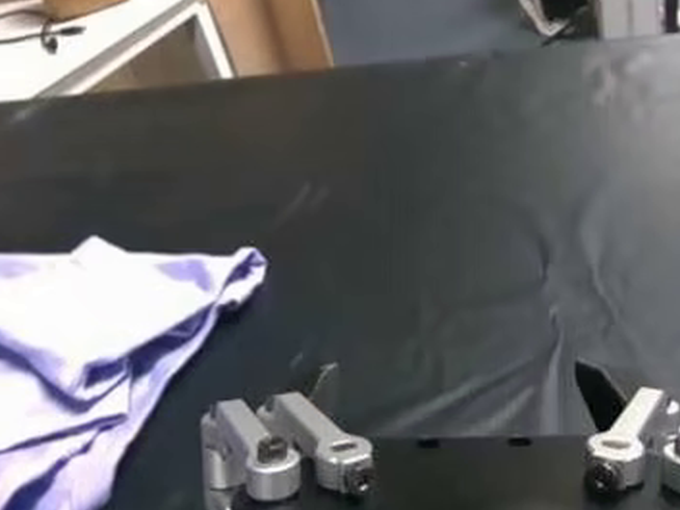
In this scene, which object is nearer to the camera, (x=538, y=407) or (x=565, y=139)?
(x=538, y=407)

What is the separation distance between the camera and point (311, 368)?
34.6cm

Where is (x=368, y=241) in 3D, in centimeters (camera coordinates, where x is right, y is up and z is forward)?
(2.1, 0.9, 42.1)

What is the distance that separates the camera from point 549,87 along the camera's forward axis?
0.521 metres

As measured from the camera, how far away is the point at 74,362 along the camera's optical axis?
35.6 cm

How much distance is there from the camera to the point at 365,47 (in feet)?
9.916

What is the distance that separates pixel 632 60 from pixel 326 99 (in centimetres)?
29.0

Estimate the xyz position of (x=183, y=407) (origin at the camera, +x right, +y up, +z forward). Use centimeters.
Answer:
(-8.0, -8.0, 35.3)

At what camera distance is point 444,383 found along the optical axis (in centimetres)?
30.9

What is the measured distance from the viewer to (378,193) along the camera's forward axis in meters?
0.466

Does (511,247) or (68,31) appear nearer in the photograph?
(511,247)

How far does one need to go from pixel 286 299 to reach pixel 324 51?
224.9cm

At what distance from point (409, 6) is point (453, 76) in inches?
119.31

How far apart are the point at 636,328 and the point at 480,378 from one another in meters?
0.081

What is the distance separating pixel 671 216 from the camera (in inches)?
13.86

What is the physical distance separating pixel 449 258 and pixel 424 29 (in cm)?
289.6

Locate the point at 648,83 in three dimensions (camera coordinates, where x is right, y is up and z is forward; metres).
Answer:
(0.251, 0.139, 0.481)

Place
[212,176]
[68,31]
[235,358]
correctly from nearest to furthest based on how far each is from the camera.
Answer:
[235,358] < [212,176] < [68,31]

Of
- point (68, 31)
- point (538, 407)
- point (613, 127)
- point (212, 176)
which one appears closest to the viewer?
point (538, 407)

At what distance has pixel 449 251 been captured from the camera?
389mm

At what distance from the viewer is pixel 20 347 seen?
0.381m

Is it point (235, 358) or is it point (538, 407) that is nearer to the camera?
point (538, 407)
